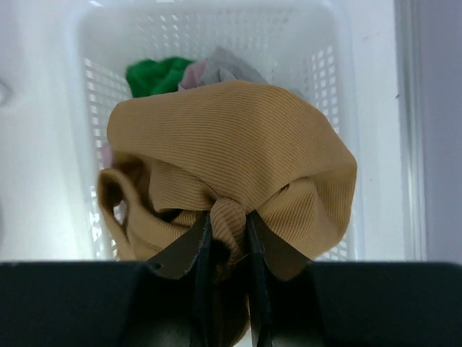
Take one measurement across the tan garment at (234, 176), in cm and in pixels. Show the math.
Real size ≈ 17.7 cm
Endpoints: (99, 202), (351, 155)
Apparent size = sqrt((351 - 99)^2 + (202 - 155)^2) = 256 px
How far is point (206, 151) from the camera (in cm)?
13.9
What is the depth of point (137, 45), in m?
0.295
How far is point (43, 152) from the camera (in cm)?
33.3
